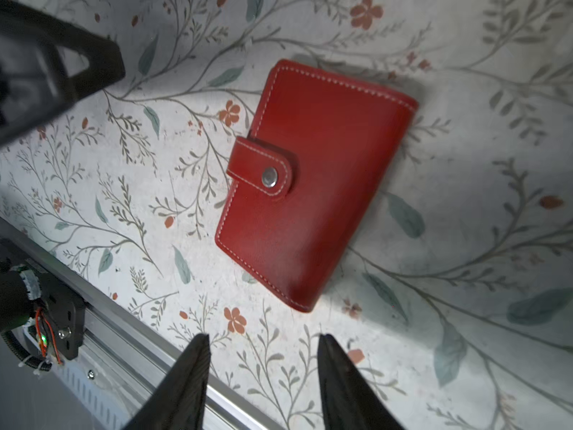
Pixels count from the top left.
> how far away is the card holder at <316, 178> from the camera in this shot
11.3 centimetres.
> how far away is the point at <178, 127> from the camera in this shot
16.9 centimetres.
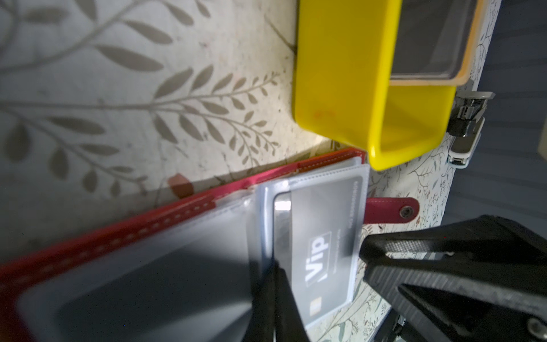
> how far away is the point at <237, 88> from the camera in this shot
6.7 centimetres.
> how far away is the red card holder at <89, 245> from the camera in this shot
4.9 centimetres.
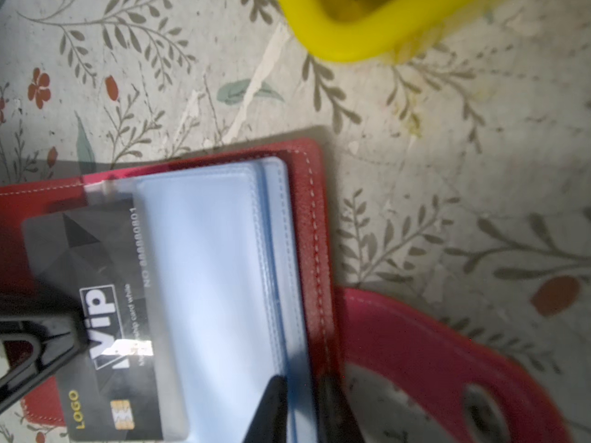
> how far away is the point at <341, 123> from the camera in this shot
8.7 centimetres.
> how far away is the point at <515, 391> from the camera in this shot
7.5 centimetres.
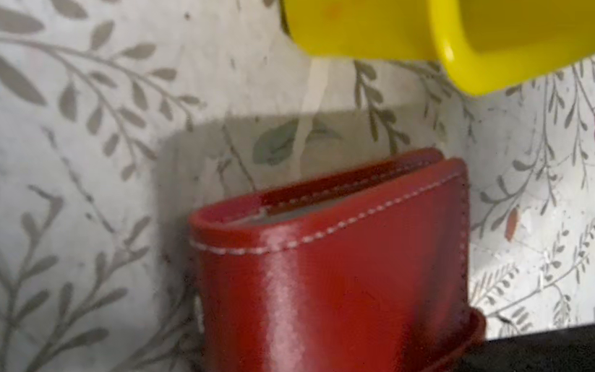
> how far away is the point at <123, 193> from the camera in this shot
7.9 centimetres.
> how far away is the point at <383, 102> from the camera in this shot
12.0 centimetres.
